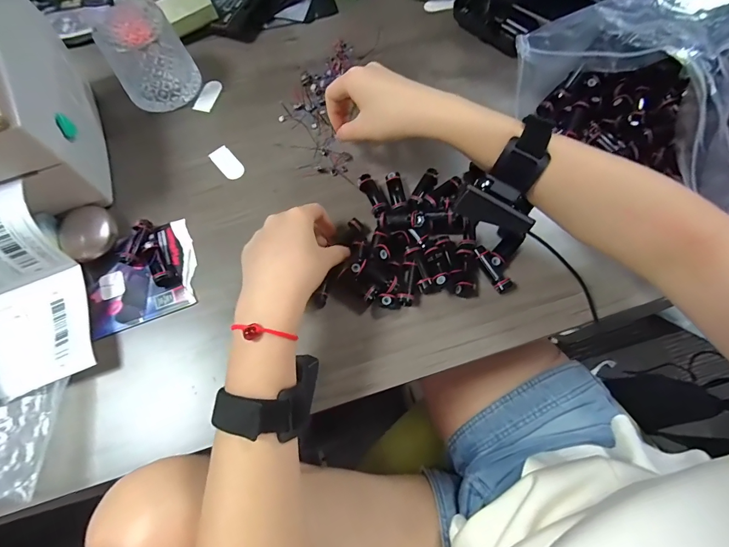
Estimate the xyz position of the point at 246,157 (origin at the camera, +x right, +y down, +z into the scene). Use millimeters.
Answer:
(-138, -137, 435)

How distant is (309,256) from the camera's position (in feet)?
0.990

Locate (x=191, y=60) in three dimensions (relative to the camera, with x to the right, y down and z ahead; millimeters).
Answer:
(-215, -265, 461)

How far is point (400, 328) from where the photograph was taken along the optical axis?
0.351m

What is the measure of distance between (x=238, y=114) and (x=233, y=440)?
15.01 inches

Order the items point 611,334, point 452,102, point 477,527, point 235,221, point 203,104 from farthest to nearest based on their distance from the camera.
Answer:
point 611,334, point 203,104, point 235,221, point 477,527, point 452,102

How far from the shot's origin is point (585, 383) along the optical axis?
1.577 ft

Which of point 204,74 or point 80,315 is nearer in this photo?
point 80,315

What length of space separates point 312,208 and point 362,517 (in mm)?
296

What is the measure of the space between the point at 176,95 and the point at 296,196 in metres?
0.200

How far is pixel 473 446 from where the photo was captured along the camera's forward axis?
0.474 m

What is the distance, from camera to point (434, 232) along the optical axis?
387 mm

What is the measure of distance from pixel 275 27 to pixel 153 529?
57.7cm

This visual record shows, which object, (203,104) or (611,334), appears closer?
(203,104)

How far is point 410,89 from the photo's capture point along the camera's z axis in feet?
1.060

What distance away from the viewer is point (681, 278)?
270 millimetres

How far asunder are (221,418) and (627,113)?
49.1cm

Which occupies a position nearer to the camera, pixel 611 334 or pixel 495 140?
pixel 495 140

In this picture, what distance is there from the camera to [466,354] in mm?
351

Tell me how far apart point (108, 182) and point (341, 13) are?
1.249 ft

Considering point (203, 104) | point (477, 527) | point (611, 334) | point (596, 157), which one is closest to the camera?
point (596, 157)

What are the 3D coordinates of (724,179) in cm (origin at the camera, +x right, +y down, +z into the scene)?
(30.2, -7.9, 31.2)

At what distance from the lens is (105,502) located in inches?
11.37
